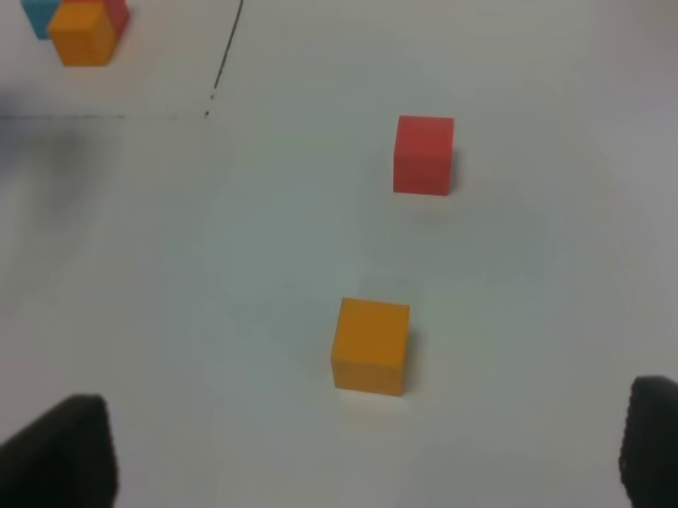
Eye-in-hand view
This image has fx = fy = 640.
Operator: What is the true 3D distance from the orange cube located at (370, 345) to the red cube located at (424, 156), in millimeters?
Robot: Approximately 154 mm.
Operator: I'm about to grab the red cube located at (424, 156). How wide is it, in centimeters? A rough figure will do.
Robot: Approximately 4 cm.
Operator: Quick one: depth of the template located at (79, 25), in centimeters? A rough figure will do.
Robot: Approximately 54 cm.
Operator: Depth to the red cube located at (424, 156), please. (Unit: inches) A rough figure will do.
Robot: Approximately 18 in.
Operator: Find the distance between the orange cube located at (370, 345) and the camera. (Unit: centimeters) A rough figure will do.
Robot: Approximately 36 cm.
